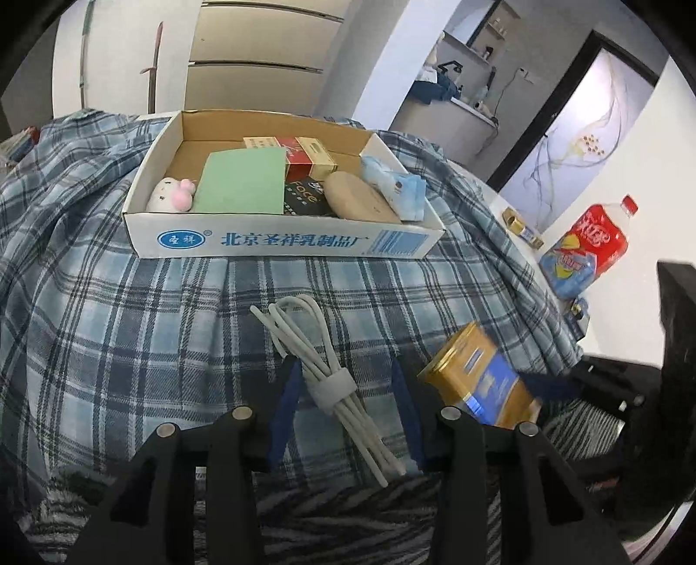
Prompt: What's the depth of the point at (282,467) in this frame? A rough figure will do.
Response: 0.11 metres

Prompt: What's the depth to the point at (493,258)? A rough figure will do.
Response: 0.28 metres

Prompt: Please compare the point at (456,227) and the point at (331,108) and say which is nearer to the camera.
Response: The point at (456,227)

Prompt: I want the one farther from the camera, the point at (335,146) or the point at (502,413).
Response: The point at (335,146)

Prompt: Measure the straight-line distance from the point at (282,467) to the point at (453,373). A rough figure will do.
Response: 0.10 metres

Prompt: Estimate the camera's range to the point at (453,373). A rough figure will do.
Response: 0.13 metres

